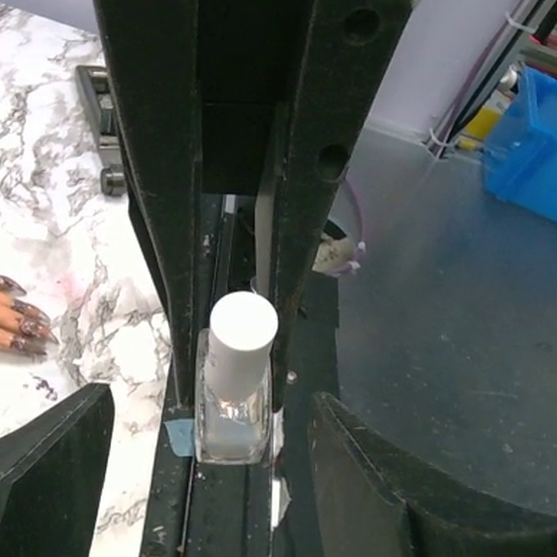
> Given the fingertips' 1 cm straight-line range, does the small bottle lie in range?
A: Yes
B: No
B: No
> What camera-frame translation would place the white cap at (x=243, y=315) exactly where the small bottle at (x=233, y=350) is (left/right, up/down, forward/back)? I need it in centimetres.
left 0.2 cm; down 0.8 cm; back 0.3 cm
